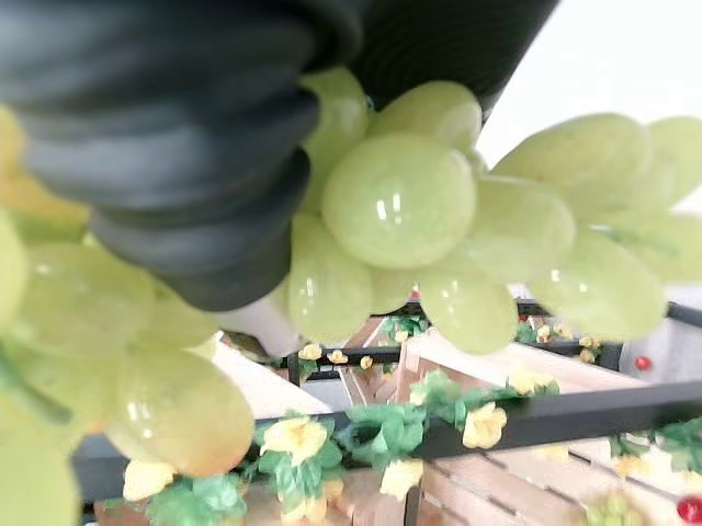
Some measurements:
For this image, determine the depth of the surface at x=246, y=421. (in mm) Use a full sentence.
Seen from the camera, the surface at x=246, y=421 lies at a depth of 82mm.
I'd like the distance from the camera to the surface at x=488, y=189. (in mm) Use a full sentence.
The distance from the camera to the surface at x=488, y=189 is 64mm.
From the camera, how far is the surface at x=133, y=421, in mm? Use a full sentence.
Along the camera's viewing axis, the surface at x=133, y=421 is 69mm out.
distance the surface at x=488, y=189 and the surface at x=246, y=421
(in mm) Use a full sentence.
The surface at x=488, y=189 and the surface at x=246, y=421 sit about 73mm from each other.
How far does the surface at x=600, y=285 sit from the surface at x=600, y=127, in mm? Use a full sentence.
The 3D distance between the surface at x=600, y=127 and the surface at x=600, y=285 comes to 30mm.
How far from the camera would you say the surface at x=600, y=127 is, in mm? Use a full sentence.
Relative to the camera, the surface at x=600, y=127 sits at a depth of 66mm.
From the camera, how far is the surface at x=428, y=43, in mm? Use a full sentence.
Along the camera's viewing axis, the surface at x=428, y=43 is 64mm out.
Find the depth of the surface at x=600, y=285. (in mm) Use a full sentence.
Measured from the camera, the surface at x=600, y=285 is 67mm away.
